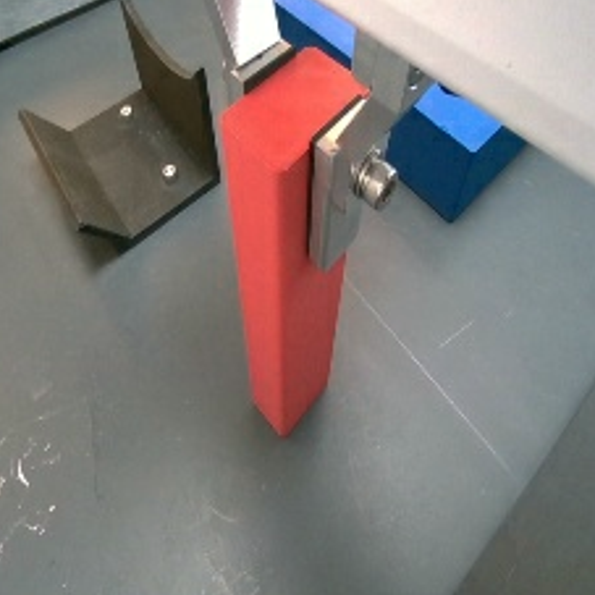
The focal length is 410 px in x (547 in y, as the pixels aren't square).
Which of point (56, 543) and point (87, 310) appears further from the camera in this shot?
point (87, 310)

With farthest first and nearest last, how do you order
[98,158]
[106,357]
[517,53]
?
[98,158] → [106,357] → [517,53]

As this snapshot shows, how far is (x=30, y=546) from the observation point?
206mm

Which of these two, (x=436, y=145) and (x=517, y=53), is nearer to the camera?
(x=517, y=53)

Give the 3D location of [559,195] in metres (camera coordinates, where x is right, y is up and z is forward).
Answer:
(0.197, 0.058, 0.314)

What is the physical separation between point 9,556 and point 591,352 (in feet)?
1.117

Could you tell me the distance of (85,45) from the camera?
0.410 m

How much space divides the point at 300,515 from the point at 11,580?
0.148 m

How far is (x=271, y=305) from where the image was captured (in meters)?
0.160

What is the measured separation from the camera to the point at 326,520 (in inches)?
8.42

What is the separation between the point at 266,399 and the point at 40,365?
150mm

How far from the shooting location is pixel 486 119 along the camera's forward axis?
0.901 ft

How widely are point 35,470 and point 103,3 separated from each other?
0.400 metres

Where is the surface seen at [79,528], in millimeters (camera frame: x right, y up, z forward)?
(-115, -91, 210)

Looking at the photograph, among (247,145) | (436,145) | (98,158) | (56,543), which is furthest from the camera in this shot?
(98,158)

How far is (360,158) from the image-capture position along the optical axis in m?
0.118

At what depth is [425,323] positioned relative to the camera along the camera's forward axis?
0.265m

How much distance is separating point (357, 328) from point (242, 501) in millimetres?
106

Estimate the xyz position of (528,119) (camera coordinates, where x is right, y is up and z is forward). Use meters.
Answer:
(0.036, 0.021, 0.065)

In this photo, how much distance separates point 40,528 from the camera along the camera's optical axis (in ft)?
0.689

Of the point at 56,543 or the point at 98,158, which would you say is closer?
the point at 56,543

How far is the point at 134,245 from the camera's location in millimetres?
292

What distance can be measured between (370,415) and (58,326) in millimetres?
205
